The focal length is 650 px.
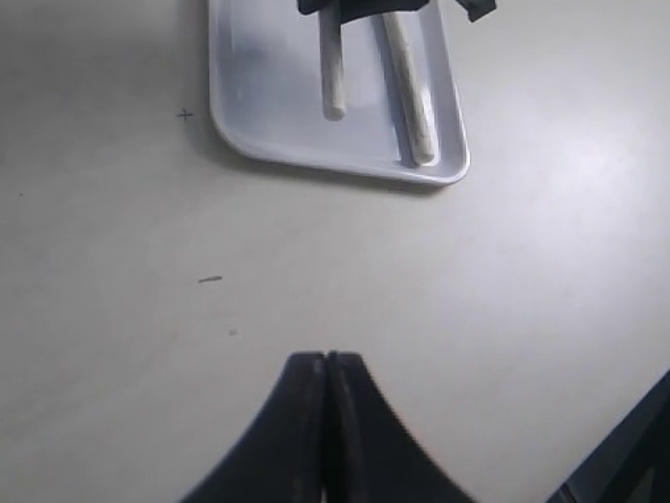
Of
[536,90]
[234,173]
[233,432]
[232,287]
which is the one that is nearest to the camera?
[233,432]

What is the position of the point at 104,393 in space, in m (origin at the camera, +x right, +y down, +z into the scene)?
(-0.113, 0.069, 0.320)

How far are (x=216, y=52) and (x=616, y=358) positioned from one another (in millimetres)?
353

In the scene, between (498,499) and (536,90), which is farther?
(536,90)

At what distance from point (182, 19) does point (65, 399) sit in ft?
0.812

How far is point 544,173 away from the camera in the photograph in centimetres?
51.5

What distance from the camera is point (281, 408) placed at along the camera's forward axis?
0.094 meters

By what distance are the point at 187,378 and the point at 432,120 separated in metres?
0.260

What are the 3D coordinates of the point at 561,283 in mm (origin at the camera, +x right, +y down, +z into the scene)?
(166, 23, 481)

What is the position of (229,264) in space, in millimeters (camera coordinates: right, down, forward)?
(-61, 7, 372)

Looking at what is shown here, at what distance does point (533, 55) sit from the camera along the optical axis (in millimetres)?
563

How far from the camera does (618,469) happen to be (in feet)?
1.678

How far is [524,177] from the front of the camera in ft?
1.653

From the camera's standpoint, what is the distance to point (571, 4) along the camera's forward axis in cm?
61.7

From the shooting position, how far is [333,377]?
4.11 inches

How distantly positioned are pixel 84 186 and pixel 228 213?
0.080 metres

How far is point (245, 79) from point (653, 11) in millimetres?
487

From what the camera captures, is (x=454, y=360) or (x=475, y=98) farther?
(x=475, y=98)

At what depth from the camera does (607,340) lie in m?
0.480

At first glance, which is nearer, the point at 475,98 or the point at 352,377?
the point at 352,377

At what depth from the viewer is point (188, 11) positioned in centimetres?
42.3

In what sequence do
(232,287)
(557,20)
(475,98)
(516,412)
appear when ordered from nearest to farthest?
(232,287) → (516,412) → (475,98) → (557,20)

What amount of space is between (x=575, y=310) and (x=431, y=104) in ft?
0.603
